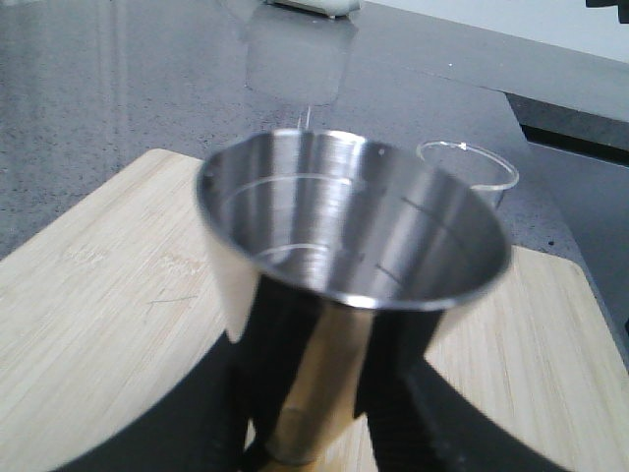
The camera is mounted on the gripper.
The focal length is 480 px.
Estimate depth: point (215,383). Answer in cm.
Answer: About 7.9 cm
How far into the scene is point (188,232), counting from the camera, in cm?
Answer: About 25.1 cm
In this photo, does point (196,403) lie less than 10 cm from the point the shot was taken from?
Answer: Yes
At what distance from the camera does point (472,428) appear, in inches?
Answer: About 2.7 in
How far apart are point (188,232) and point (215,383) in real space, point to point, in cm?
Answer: About 18.0 cm
